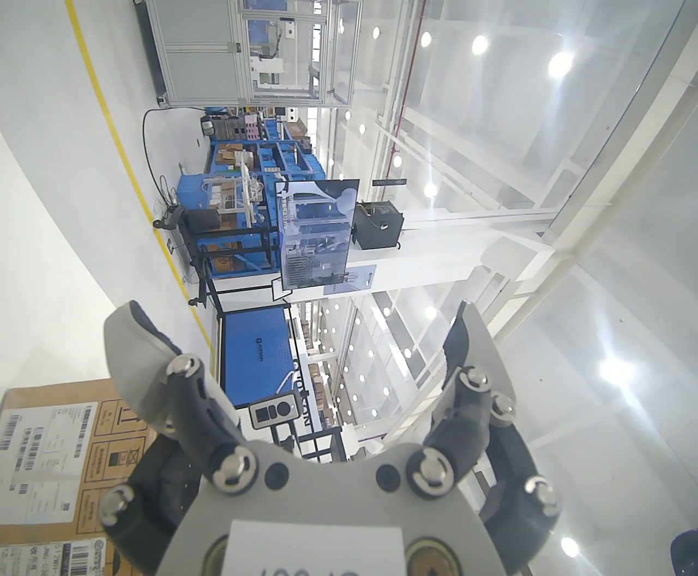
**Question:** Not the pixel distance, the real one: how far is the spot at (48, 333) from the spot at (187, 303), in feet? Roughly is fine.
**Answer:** 9

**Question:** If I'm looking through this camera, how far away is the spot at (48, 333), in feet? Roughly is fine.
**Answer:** 1

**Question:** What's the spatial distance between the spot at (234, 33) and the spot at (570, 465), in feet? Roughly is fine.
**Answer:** 22

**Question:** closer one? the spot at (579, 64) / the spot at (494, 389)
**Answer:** spot at (494, 389)

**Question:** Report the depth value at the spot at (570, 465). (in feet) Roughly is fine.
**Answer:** 12

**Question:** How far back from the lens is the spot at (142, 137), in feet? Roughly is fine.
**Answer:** 7

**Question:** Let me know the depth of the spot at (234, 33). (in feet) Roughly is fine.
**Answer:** 7

